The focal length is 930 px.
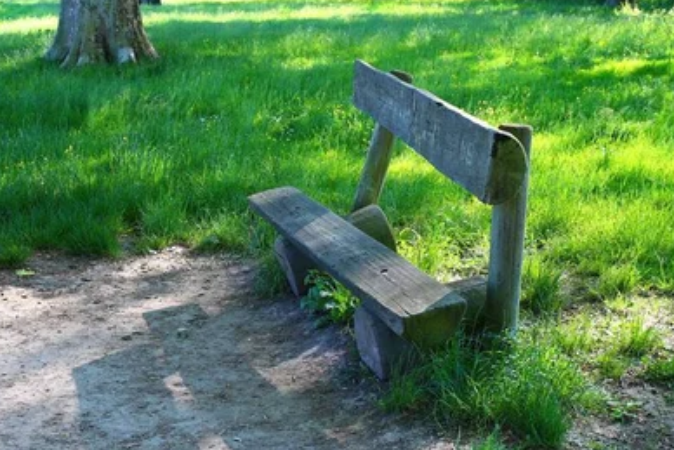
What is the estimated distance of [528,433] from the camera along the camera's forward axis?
3.52 meters

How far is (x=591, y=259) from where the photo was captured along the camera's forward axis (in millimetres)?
5254

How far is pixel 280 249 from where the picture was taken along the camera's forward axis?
5195 mm

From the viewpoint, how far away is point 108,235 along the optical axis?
6.18 metres

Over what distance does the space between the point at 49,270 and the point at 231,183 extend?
4.99 ft

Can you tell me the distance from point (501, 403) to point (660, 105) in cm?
615

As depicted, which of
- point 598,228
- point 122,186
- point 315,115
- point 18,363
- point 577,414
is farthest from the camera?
point 315,115

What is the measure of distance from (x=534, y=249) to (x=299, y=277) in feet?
4.54

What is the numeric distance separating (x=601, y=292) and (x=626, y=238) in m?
0.68

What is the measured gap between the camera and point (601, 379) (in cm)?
400

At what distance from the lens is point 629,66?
11.1m

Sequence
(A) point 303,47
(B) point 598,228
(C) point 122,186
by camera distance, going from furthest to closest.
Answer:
(A) point 303,47
(C) point 122,186
(B) point 598,228

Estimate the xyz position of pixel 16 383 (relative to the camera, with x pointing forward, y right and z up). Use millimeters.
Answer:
(4348, -1483, -733)

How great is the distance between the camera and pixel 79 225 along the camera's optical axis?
6290 mm

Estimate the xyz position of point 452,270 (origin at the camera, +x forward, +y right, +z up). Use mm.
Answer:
(5282, 658, -257)

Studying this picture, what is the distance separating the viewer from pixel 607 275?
16.3ft

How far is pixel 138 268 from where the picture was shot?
235 inches

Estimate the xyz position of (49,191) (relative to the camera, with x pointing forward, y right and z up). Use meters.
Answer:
(6.75, -2.06, 0.24)

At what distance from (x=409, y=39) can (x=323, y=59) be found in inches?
90.8

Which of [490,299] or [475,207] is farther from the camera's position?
[475,207]

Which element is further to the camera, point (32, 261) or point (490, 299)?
point (32, 261)

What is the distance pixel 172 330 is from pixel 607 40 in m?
10.1

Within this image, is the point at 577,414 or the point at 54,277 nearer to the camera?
the point at 577,414
